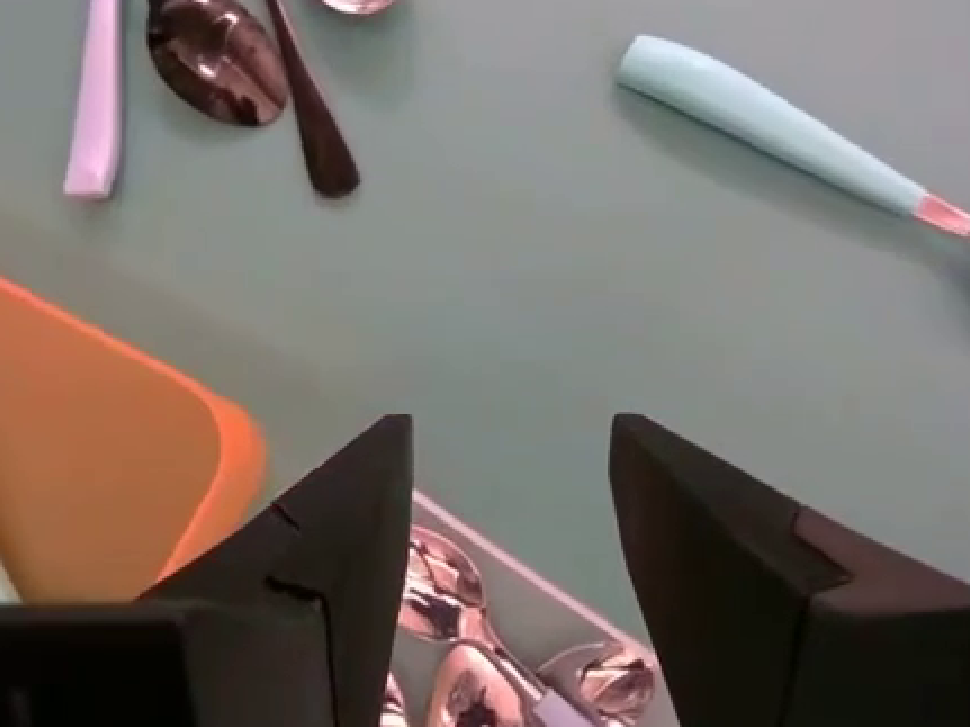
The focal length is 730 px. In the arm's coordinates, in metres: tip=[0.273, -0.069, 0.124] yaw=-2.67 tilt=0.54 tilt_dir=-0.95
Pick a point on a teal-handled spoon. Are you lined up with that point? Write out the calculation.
Teal-handled spoon: pixel (869, 176)
Where the gripper would land: (533, 459)
Offset right in the image ≈ 0.114 m
Offset up in the image ≈ 0.094 m
Image right, in the arm's axes = (cos(yaw), sin(yaw)) = (cos(-2.67), sin(-2.67)) = (-0.891, -0.454)
Image up, in the arm's axes = (-sin(yaw), cos(yaw)) = (0.454, -0.891)
Move = offset right × image right + offset up × image up = 0.114 × (-0.891, -0.454) + 0.094 × (0.454, -0.891) = (-0.059, -0.136) m
Target = tip + move = (0.273, -0.069) + (-0.059, -0.136) = (0.214, -0.205) m
Distance to move = √((-0.059)² + (-0.136)²) = 0.148 m
Lined up (within 0.02 m)? 0.148 ≥ 0.02, so no
